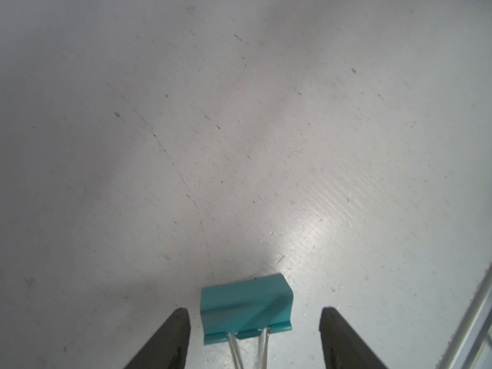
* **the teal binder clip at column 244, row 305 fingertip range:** 1 cm
